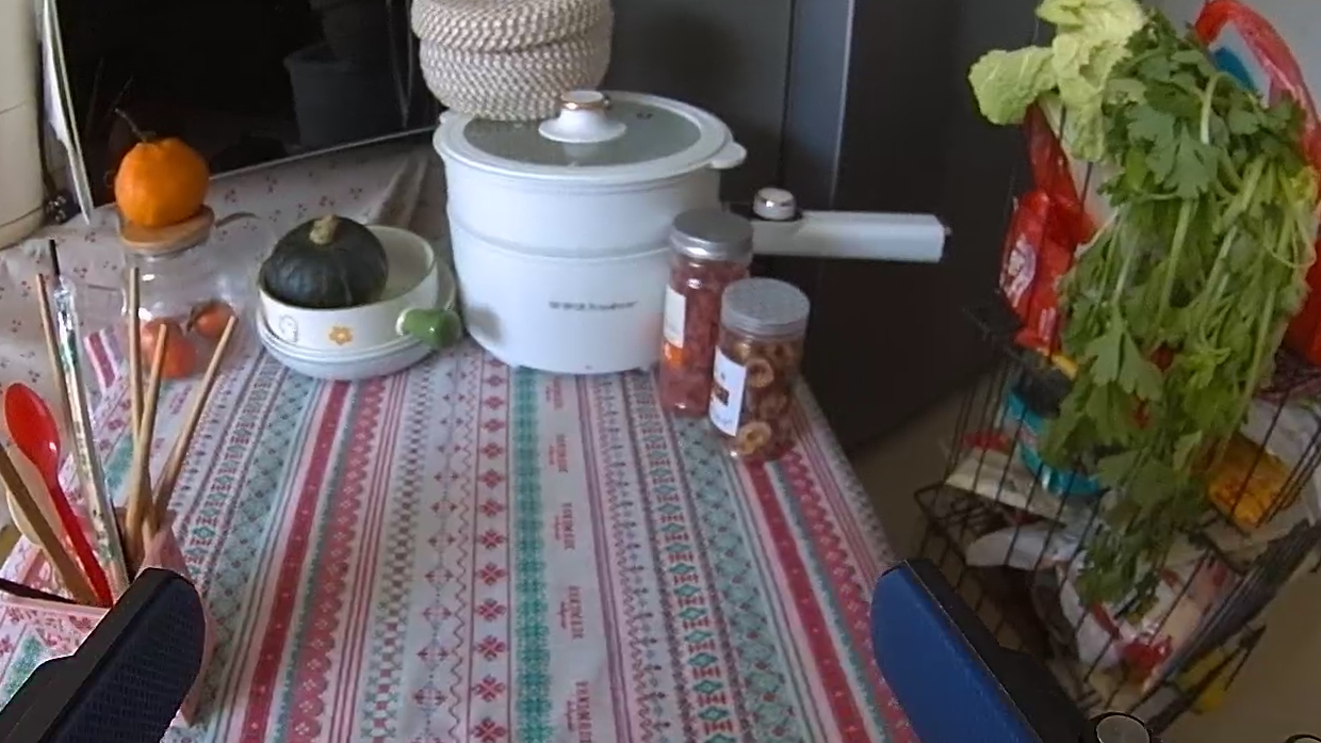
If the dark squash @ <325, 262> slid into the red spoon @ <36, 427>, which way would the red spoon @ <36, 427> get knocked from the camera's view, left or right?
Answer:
Left
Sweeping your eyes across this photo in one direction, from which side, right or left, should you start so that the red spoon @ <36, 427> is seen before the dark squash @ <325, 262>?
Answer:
Left
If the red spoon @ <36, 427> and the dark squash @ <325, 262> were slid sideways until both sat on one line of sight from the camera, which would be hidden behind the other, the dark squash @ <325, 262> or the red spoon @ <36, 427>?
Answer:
The dark squash
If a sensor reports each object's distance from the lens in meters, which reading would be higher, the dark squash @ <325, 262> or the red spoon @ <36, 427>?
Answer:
The dark squash
